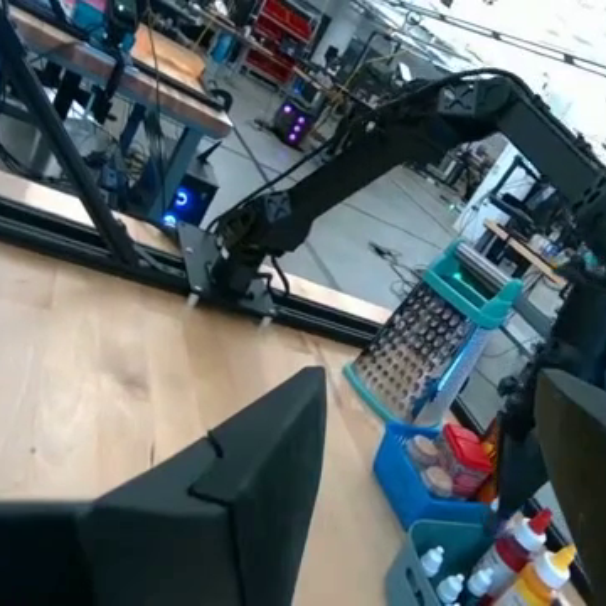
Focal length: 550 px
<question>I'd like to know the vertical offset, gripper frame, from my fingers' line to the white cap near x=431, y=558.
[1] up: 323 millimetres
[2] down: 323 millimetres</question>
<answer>[2]</answer>
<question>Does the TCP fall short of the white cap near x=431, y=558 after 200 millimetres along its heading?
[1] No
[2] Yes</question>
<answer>[2]</answer>
